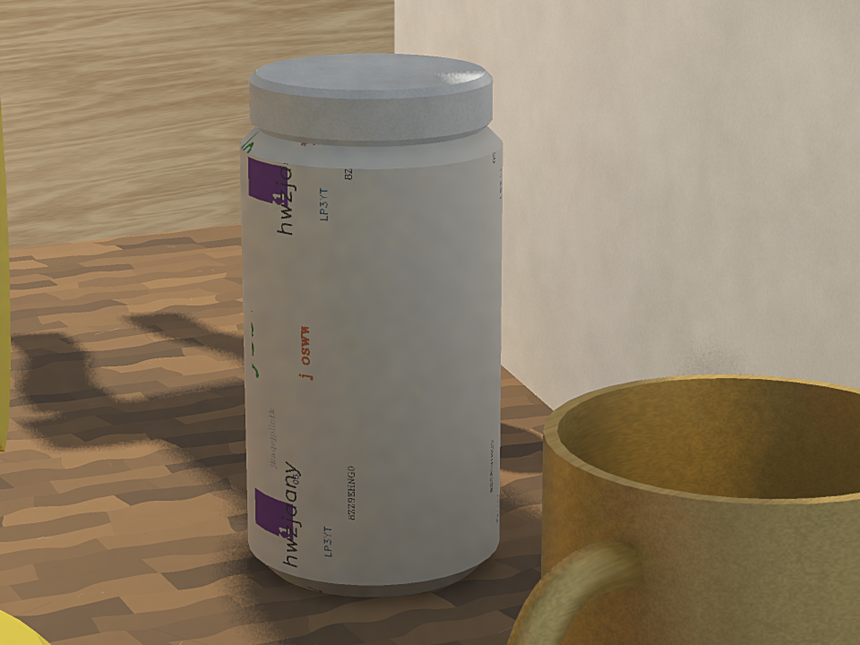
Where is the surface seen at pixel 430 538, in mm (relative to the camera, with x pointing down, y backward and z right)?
(60, -626, 0)

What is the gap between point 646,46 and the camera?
688 millimetres

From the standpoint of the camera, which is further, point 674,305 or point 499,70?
point 499,70

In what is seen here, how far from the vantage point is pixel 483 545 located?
64.1 centimetres

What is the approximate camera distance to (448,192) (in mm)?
602

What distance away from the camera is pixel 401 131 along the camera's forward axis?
0.595 metres

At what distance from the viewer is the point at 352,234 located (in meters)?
0.599

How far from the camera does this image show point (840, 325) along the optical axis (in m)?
0.576

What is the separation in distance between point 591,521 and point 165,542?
239 millimetres

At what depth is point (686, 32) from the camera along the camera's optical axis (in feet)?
2.157

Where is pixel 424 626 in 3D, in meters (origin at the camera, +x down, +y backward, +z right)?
(0.082, -0.613, -0.002)

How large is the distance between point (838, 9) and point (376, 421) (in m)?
0.164

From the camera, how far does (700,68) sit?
2.132 ft

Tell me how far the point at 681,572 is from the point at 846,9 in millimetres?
175

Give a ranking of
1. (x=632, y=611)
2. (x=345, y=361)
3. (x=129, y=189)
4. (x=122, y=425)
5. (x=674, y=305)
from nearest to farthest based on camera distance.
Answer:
(x=632, y=611) → (x=345, y=361) → (x=674, y=305) → (x=122, y=425) → (x=129, y=189)

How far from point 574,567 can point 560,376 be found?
34.5 centimetres

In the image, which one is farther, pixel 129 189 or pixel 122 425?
pixel 129 189

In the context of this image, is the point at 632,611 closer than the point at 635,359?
Yes

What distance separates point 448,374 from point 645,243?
0.112m

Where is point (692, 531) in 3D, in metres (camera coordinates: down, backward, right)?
(0.041, -0.448, 0.052)

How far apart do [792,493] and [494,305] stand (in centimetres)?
12.7

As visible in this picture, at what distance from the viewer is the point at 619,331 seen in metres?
0.728

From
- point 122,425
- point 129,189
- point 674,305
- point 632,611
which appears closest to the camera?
point 632,611
